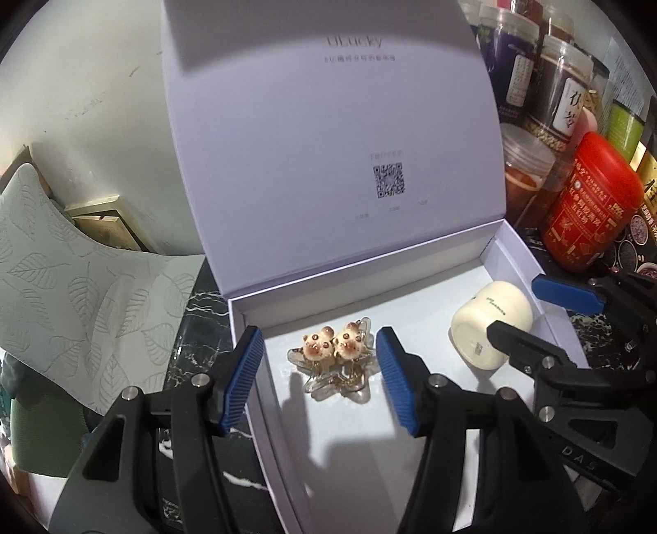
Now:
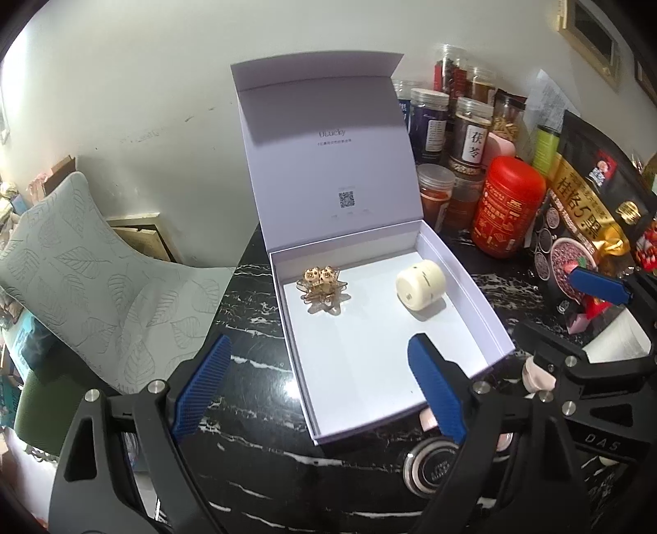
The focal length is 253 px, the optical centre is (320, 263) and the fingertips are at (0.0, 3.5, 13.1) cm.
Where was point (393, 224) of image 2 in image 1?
[460, 230]
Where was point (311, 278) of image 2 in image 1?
[318, 357]
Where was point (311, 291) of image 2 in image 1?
[319, 375]
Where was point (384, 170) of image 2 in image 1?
[457, 124]
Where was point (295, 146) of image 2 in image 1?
[274, 62]
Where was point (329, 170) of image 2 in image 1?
[352, 114]
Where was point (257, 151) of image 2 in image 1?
[188, 85]
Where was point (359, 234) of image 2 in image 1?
[404, 251]
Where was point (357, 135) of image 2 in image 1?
[407, 51]
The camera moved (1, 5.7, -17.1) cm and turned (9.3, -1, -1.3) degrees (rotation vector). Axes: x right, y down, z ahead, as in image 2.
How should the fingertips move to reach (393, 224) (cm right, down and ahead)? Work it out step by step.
Same point in image 1: (460, 230)
Lens distortion: too large to triangulate
Depth ≈ 33.3 cm
Right of the camera ≈ 9.9 cm
Down from the camera ≈ -5.3 cm
Offset = (right, down, depth) − fingertips = (9.9, -5.3, 33.3) − (0.0, 3.5, 13.1) = (9.9, -8.8, 20.2) cm
Between the fingers? no
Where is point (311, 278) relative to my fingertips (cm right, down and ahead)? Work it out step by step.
Same point in image 1: (318, 357)
Lens distortion: small
Corrected for the turn = (318, 357) rotated by (-9.3, 1, 1.3) degrees = (320, 407)
Parallax in y = 407 − 278 = 129 px
Pixels from centre = 407 − 263 = 144 px
Depth = (focal length × move down − pixels from centre × move ahead) ÷ parallax = (253 × 5.7 − 144 × (-17.1)) ÷ 129 = (1442.1 − (-2462.4)) ÷ 129 = 3904.5 ÷ 129 = 30.3 cm
Right of the camera = (x − centre x) × depth ÷ focal length = (311 − 320) × 30.3 ÷ 253 = -1.1 cm
Down from the camera = (y − centre y) × depth ÷ focal length = (278 − 263) × 30.3 ÷ 253 = 1.8 cm
Offset = (right, down, depth) − fingertips = (-1.1, 1.8, 30.3) − (0.0, 3.5, 13.1) = (-1.1, -1.7, 17.2) cm
Between the fingers? no
